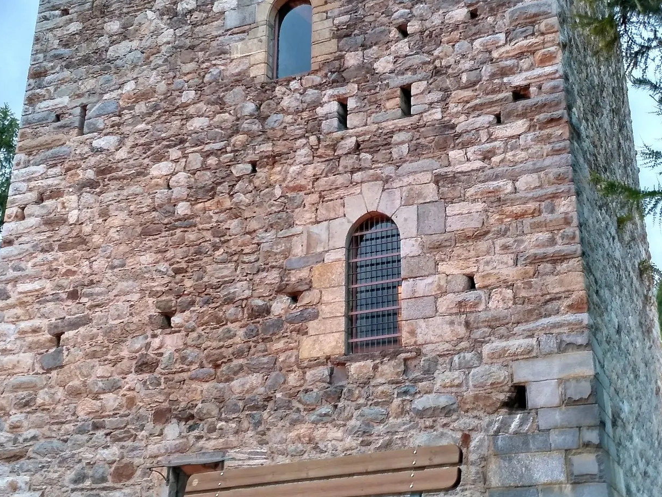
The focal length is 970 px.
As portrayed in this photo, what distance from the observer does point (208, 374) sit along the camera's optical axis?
300 inches

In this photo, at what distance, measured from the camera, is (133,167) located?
8.64 m

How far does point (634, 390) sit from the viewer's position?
8.13 metres

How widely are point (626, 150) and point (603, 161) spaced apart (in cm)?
216

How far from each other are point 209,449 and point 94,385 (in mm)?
1244

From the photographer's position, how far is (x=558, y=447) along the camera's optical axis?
6.32 meters

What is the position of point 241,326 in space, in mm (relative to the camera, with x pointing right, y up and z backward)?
(-704, -604, -7659)

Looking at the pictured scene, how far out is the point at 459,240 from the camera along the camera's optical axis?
280 inches

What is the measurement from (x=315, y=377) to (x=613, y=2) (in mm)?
3541

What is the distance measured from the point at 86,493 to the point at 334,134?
11.2 ft

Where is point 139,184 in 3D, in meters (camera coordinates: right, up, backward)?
(-1.69, 0.57, -8.54)

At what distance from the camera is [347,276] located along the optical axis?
294 inches

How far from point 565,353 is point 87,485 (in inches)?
151

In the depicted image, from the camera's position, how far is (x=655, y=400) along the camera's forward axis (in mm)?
9277

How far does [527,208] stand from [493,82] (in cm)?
111

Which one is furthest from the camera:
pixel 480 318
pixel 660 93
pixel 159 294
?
pixel 159 294

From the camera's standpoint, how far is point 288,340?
24.4 ft

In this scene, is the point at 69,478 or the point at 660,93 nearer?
the point at 660,93

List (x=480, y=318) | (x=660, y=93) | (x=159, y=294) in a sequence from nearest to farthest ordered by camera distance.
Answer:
1. (x=660, y=93)
2. (x=480, y=318)
3. (x=159, y=294)

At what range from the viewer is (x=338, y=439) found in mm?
6982

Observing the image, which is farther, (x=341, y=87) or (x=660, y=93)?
(x=341, y=87)

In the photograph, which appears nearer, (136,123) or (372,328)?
(372,328)

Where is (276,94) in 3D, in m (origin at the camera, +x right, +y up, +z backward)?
(-0.47, 1.32, -8.25)
